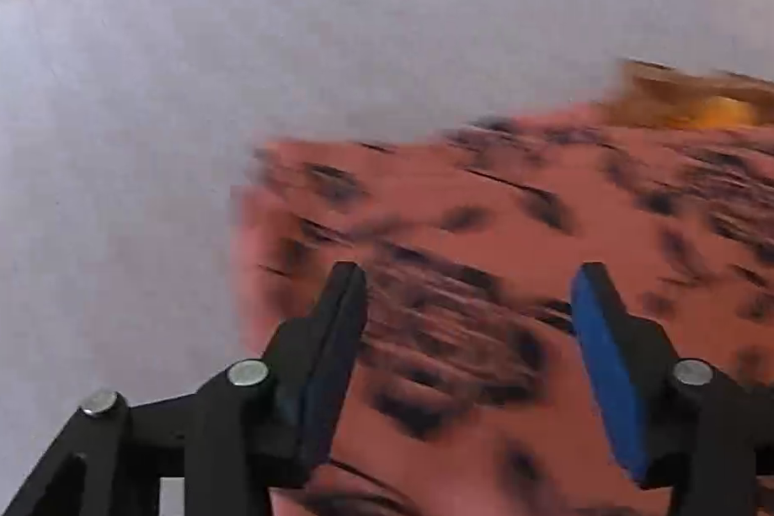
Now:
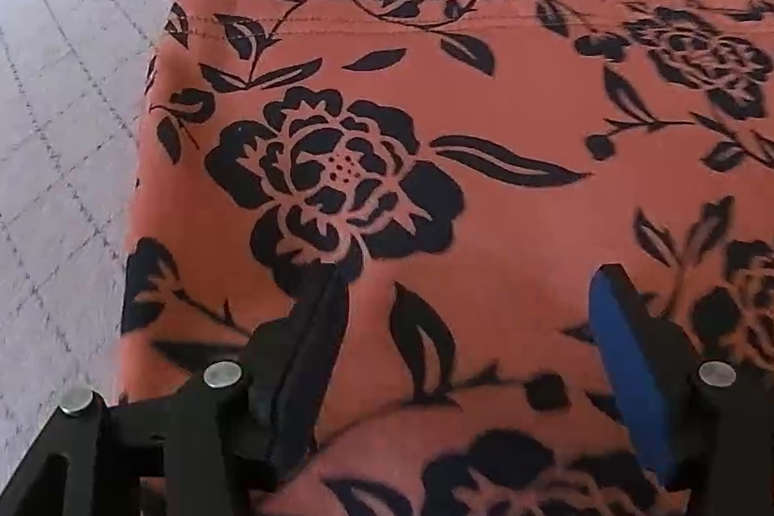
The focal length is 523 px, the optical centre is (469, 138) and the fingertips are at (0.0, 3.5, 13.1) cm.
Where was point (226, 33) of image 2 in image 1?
[319, 184]
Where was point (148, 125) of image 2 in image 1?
[254, 282]
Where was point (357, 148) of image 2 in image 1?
[447, 307]
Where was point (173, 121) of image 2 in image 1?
[276, 280]
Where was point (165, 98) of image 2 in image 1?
[267, 256]
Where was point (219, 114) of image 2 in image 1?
[321, 273]
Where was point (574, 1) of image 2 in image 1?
[634, 148]
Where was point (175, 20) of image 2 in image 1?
[269, 169]
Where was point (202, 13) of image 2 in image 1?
[296, 164]
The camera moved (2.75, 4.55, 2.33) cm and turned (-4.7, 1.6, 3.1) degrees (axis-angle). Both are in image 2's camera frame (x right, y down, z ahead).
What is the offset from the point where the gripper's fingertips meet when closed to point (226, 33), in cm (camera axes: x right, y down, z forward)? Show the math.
Match in image 1: (319, 184)
Lens distortion: too large to triangulate
Depth ≈ 19.4 cm
Right of the camera ≈ -10.0 cm
Down from the camera ≈ -4.3 cm
Offset = (right, down, depth) − fingertips = (-10.0, -4.3, 19.4) − (0.0, 3.5, 13.1) = (-10.0, -7.8, 6.3) cm
Would closing now pinch that exact spot? no
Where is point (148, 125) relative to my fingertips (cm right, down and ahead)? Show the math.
Match in image 1: (254, 282)
Lens distortion: too large to triangulate
Depth ≈ 15.1 cm
Right of the camera ≈ -10.7 cm
Down from the camera ≈ -0.4 cm
Offset = (right, down, depth) − fingertips = (-10.7, -0.4, 15.1) − (0.0, 3.5, 13.1) = (-10.7, -3.9, 2.0) cm
Would closing now pinch that exact spot? no
